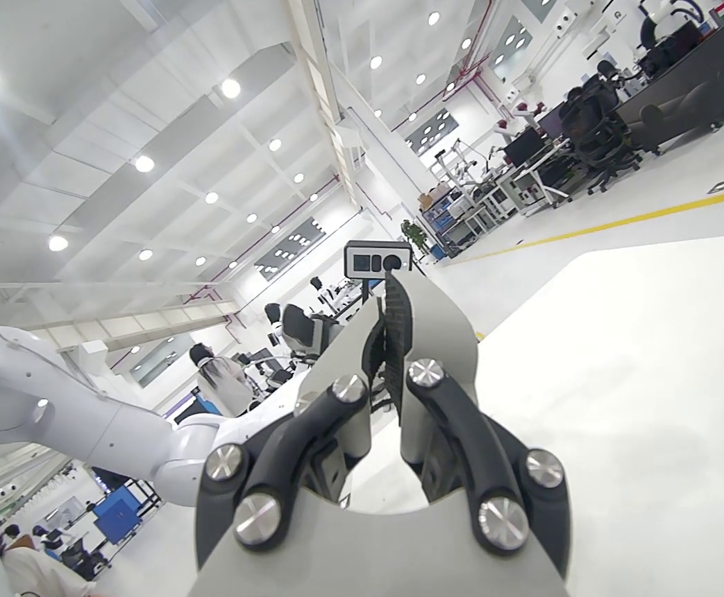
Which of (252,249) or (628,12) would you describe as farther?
(252,249)

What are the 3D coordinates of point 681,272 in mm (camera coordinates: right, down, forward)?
(386, -32, 367)

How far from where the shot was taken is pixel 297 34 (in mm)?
3559

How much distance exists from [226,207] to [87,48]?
3.166m

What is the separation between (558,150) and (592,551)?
539.6 cm

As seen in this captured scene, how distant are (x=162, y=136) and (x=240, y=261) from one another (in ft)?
11.359

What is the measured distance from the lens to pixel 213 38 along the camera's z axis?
9.920 feet

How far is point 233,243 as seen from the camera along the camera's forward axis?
6.570 metres

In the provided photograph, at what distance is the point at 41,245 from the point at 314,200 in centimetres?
444.8

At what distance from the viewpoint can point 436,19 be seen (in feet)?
16.520

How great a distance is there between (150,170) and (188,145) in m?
0.542

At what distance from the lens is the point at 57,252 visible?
389.1 centimetres

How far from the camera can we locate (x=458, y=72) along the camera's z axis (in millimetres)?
6814

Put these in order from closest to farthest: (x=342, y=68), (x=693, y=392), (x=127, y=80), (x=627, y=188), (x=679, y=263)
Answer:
(x=693, y=392) < (x=679, y=263) < (x=127, y=80) < (x=627, y=188) < (x=342, y=68)

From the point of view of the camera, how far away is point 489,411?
441 millimetres

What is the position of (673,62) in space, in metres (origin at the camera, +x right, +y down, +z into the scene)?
(3.071, -2.328, 2.845)

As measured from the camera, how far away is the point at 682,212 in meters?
2.003

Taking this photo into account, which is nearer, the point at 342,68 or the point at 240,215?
the point at 342,68

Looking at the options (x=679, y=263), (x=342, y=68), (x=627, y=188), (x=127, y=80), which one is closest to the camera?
(x=679, y=263)

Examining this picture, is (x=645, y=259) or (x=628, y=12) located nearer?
(x=645, y=259)

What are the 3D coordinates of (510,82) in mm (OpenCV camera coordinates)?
(3122, -4494, 6538)

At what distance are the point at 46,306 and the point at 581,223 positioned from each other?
6940mm

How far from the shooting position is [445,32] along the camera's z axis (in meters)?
5.440
